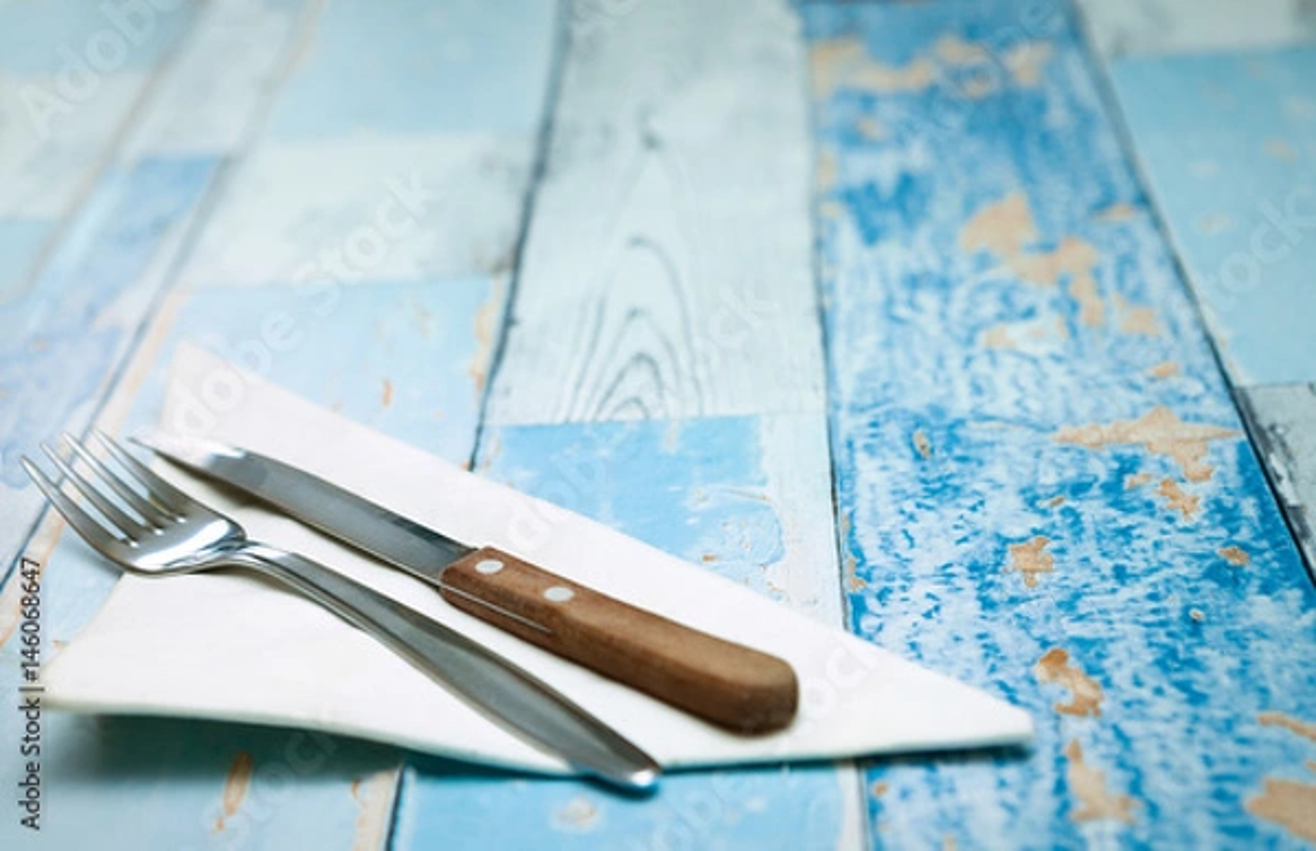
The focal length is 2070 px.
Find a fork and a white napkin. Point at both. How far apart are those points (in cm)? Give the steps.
Fork: at (417, 639), depth ~ 54.0 cm
White napkin: at (404, 707), depth ~ 52.5 cm
Gap in the image plane ~ 1.6 cm
Depth gap = 54.0 - 52.5 = 1.5 cm
Total distance = sqrt(gap in the image plane**2 + depth gap**2) = sqrt(1.6**2 + 1.5**2) = 2.2 cm
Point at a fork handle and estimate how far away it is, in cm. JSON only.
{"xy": [466, 672], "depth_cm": 53.1}
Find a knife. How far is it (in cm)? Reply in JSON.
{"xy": [525, 593], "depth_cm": 54.1}
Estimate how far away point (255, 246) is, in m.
0.777
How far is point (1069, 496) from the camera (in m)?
0.600
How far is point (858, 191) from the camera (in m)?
0.775
